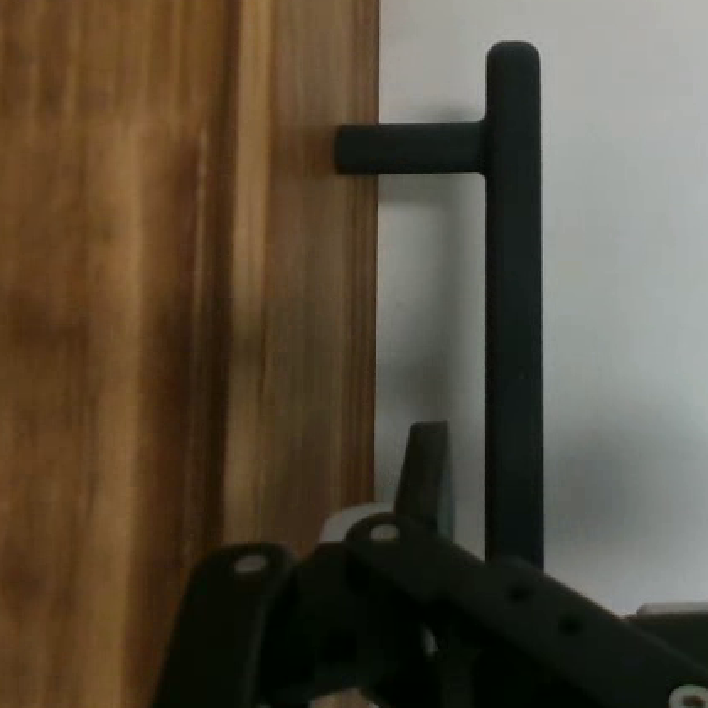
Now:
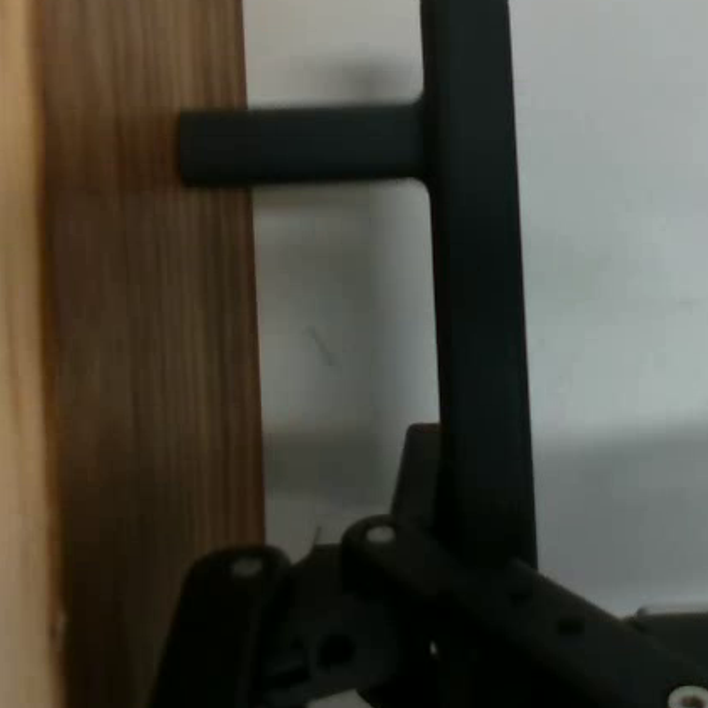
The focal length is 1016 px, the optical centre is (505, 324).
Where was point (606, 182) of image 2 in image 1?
out of view
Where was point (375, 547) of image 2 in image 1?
on the gripper
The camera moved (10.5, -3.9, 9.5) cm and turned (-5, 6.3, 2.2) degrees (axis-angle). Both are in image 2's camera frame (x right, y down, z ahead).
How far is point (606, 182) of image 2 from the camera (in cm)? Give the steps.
In image 1: out of view, so can't triangulate
Depth ≈ 23.0 cm
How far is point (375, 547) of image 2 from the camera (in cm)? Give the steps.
In image 1: it moves with the camera, so can't triangulate
Depth ≈ 12.9 cm
